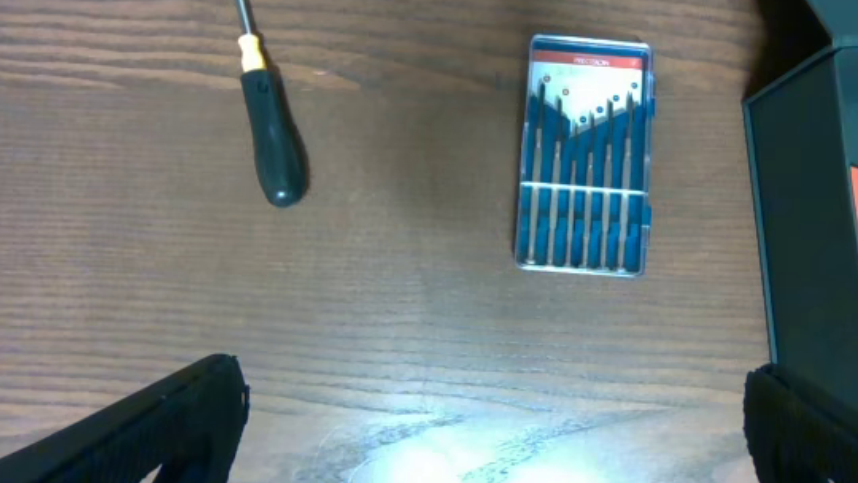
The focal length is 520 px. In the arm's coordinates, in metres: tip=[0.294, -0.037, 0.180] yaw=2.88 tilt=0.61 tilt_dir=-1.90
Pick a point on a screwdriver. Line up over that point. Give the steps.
Screwdriver: at (275, 134)
Where the gripper would land: (481, 317)
Offset right in the picture ≈ -0.112 m
Offset up in the picture ≈ 0.096 m
Picture right, in the arm's axes = (cos(yaw), sin(yaw)) = (cos(2.88), sin(2.88)) = (-0.966, 0.259)
Picture up, in the arm's axes = (-sin(yaw), cos(yaw)) = (-0.259, -0.966)
Move = offset right * picture right + offset up * picture up = -0.112 * (-0.966, 0.259) + 0.096 * (-0.259, -0.966) = (0.083, -0.122) m
Goal = tip + move = (0.294, -0.037) + (0.083, -0.122) = (0.377, -0.159) m
Distance to move = sqrt(0.083^2 + (-0.122)^2) = 0.148 m
Lined up to begin with (within 0.02 m)? 0.148 >= 0.02, so no
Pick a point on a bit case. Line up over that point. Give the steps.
Bit case: at (588, 104)
Where the gripper would land: (481, 317)
Offset right in the picture ≈ 0.060 m
Offset up in the picture ≈ 0.122 m
Picture right, in the arm's axes = (cos(yaw), sin(yaw)) = (cos(2.88), sin(2.88)) = (-0.966, 0.259)
Picture up, in the arm's axes = (-sin(yaw), cos(yaw)) = (-0.259, -0.966)
Move = offset right * picture right + offset up * picture up = 0.060 * (-0.966, 0.259) + 0.122 * (-0.259, -0.966) = (-0.090, -0.102) m
Goal = tip + move = (0.294, -0.037) + (-0.090, -0.102) = (0.204, -0.139) m
Distance to move = sqrt((-0.090)^2 + (-0.102)^2) = 0.136 m
Lined up to begin with (within 0.02 m)? 0.136 >= 0.02, so no
